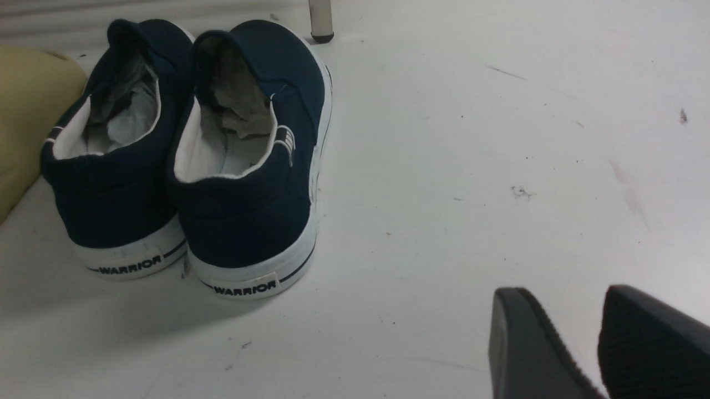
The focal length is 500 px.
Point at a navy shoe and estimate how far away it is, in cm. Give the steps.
Position in the image: (100, 158)
Edge pixels: (44, 145), (168, 151)
Span in the image = sqrt((168 - 44)^2 + (151 - 145)^2) = 124 px
Real span: about 6.1 cm
Depth = focal length * real span / span in the image = 500 * 6.1 / 124 = 24.6 cm
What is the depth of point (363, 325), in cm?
25.4
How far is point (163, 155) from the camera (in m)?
0.27
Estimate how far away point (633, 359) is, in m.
0.10
